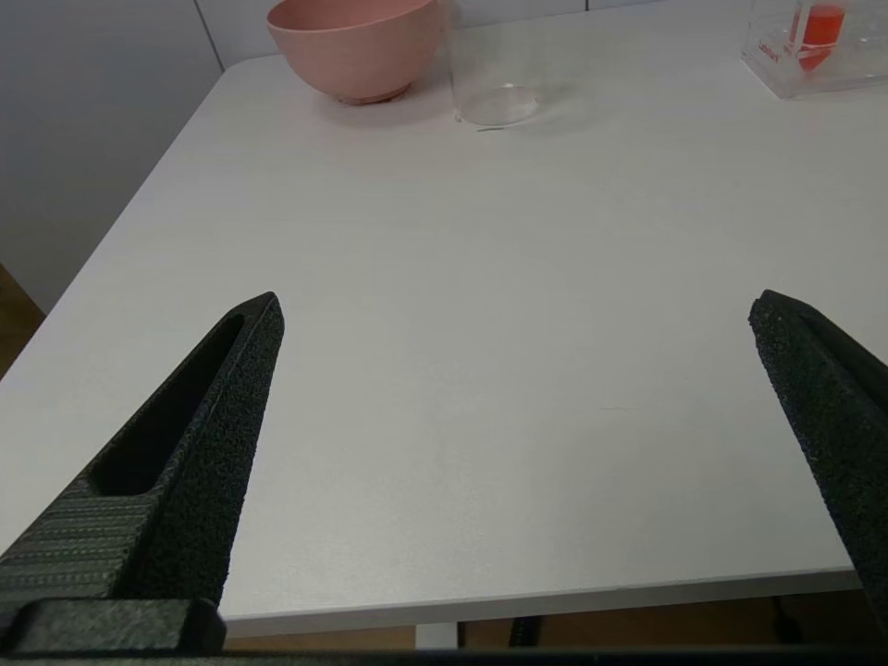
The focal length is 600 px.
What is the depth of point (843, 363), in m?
0.096
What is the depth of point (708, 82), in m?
0.457
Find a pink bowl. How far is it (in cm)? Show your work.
Position in the image: (358, 44)
Edges: (281, 52), (434, 52)
Apparent size = 434 − 281 = 153 px
Real size ≈ 12.3 cm
Depth = focal length × real size ÷ apparent size = 600 × 12.3 ÷ 153 = 48.2 cm
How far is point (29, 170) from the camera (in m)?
0.745
